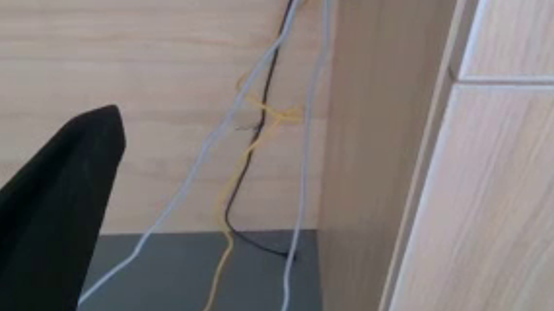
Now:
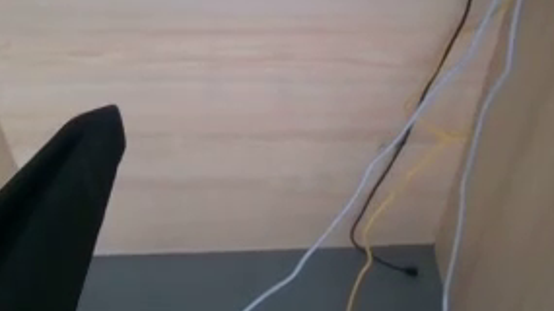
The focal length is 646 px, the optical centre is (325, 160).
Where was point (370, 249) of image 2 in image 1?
[249, 234]
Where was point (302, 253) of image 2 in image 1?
[182, 236]
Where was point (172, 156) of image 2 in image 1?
[30, 136]
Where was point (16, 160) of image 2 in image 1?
out of view
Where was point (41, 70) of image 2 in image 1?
out of view
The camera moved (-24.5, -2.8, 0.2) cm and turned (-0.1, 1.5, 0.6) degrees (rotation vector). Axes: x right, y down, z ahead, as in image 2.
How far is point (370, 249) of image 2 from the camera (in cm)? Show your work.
In image 1: (249, 234)
Lens distortion: small
With the camera's turn undone = (249, 234) rotated by (0.1, -1.5, -0.6) degrees = (233, 234)
Disparity in x = 233 − 370 = -137 px
Pixels from centre = 233 − 325 = -92 px
Depth = (focal length × move right − pixels from centre × move ahead) / disparity = (646 × (-24.5) − (-92) × 0.2) / (-137) = (-15827 − (-18.4)) / (-137) = -15808.6 / (-137) = 115.4 cm
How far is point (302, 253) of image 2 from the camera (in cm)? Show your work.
In image 1: (182, 236)
Lens distortion: small
With the camera's turn undone = (182, 236) rotated by (0.1, -1.5, -0.6) degrees = (165, 237)
Disparity in x = 165 − 302 = -137 px
Pixels from centre = 165 − 325 = -160 px
Depth = (focal length × move right − pixels from centre × move ahead) / disparity = (646 × (-24.5) − (-160) × 0.2) / (-137) = (-15827 − (-32)) / (-137) = -15795 / (-137) = 115.3 cm
